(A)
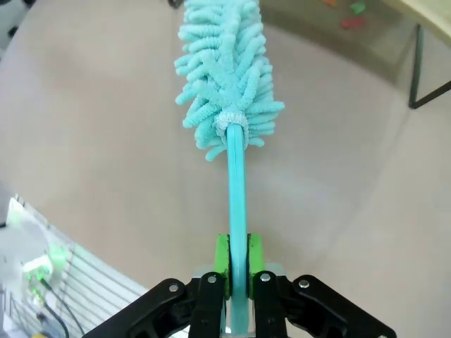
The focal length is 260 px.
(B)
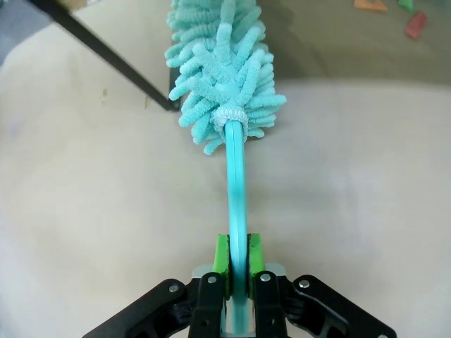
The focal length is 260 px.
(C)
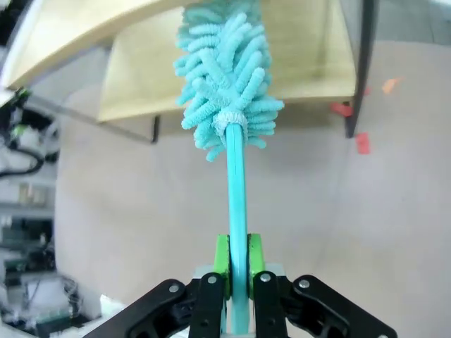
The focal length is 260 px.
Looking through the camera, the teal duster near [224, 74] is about 14.4 centimeters away.
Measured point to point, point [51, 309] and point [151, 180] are 208.9 centimeters apart.
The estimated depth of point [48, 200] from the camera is 200.1 centimeters.
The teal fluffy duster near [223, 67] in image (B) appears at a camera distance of 13.9 centimeters.
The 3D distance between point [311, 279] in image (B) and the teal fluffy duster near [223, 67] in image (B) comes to 12.1 centimeters.
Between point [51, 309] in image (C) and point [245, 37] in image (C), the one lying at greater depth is point [51, 309] in image (C).
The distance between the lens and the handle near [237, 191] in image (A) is 13.4 centimeters.
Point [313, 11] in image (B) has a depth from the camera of 22.1 centimeters.
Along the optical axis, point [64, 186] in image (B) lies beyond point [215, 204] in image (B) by 3.9 centimeters.
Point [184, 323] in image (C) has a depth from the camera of 9.6 centimeters.
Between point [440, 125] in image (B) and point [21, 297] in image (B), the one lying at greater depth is point [21, 297] in image (B).
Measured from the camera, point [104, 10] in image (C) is 15.3 centimeters away.
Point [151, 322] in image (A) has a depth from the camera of 8.7 centimeters.
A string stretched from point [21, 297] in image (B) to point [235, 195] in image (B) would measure 39.5 centimeters.
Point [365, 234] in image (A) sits 30.1 centimeters from the camera.
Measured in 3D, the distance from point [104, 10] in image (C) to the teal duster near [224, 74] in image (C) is 11.5 centimeters.
